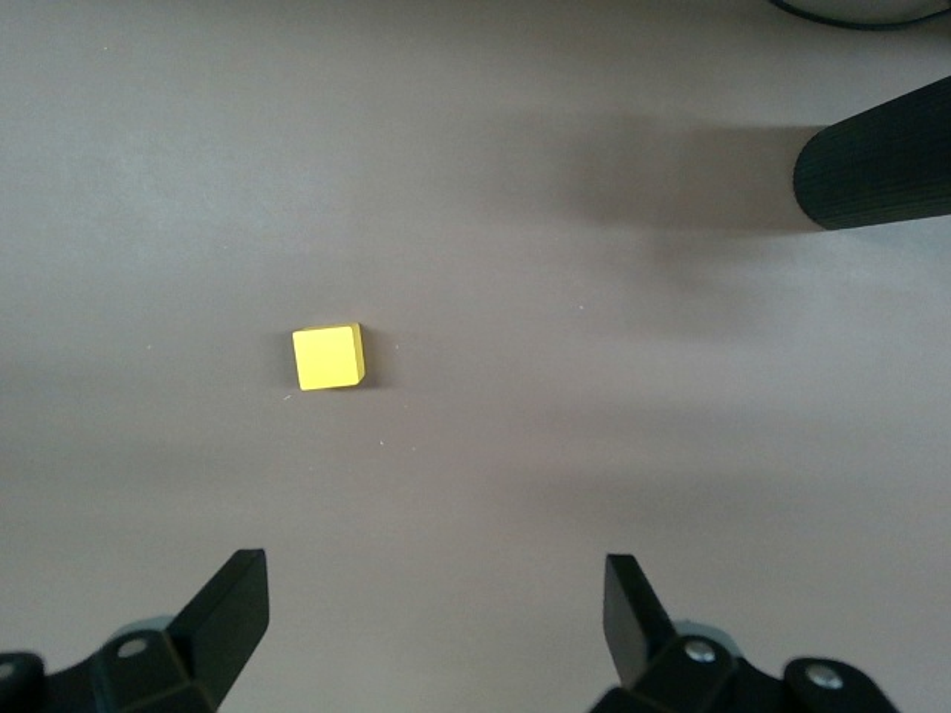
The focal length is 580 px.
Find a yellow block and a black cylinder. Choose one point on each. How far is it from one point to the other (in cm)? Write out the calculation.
Yellow block: at (329, 352), depth ~ 47.5 cm
Black cylinder: at (872, 170), depth ~ 41.4 cm
Offset across the image ~ 43.1 cm
Depth offset = 47.5 - 41.4 = 6.1 cm
Total distance = sqrt(offset across the image**2 + depth offset**2) = sqrt(43.1**2 + 6.1**2) = 43.5 cm
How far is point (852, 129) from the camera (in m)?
0.45
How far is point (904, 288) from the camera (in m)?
0.55
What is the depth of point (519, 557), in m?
0.56
